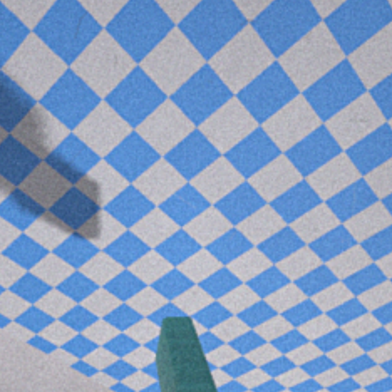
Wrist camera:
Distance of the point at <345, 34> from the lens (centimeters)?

12.2 centimeters

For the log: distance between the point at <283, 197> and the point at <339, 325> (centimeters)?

7.5 centimeters

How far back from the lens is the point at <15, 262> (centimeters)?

13.3 centimeters

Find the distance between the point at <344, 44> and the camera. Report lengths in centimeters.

12.3 centimeters

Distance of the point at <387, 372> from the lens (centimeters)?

21.7 centimeters

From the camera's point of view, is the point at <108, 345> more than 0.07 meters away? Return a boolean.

True

